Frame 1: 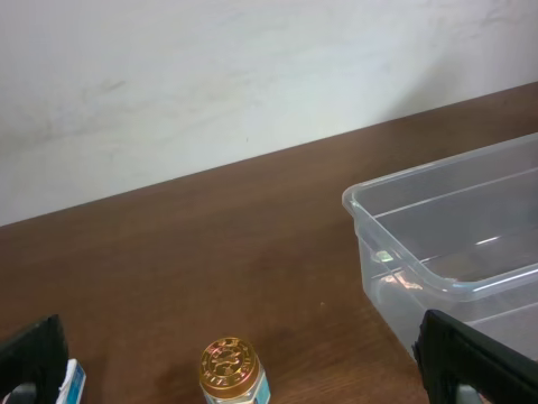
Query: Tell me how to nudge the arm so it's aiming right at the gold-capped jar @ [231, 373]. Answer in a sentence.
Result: Correction is 0.8 cm left and 11.7 cm down.
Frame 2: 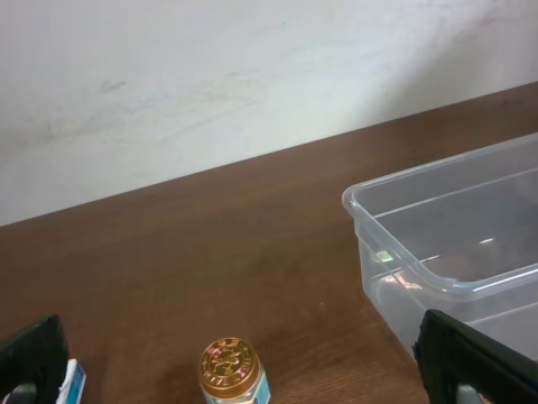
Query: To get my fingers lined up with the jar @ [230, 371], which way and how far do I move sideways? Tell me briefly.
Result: Looks like 0.9 cm left.
